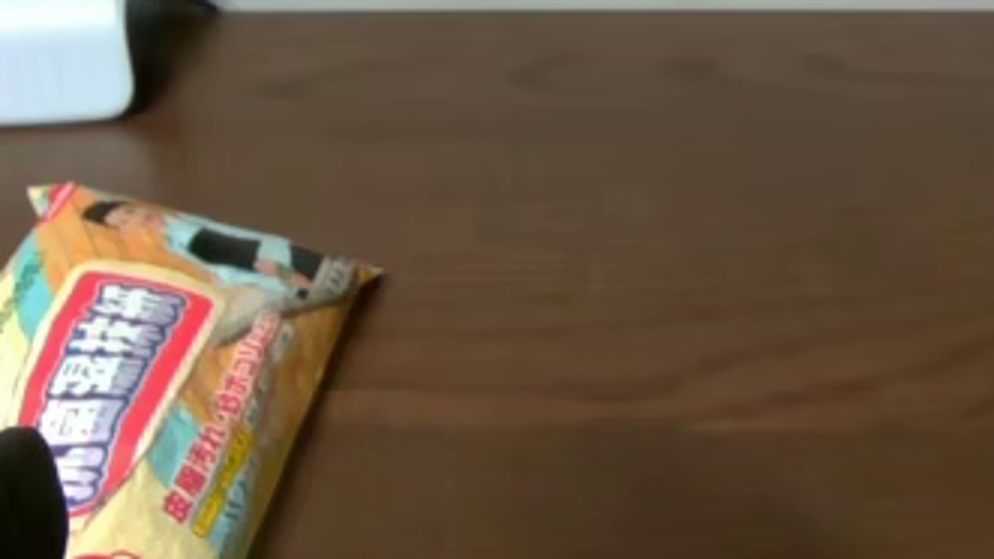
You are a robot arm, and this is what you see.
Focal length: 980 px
Input: Determine the axial distance between the fingertips and the white barcode scanner at (49, 10).
Output: 37 cm
Input: Looking at the image, how far left or right of the fingertips is the white barcode scanner at (49, 10)?
Output: Left by 24 cm
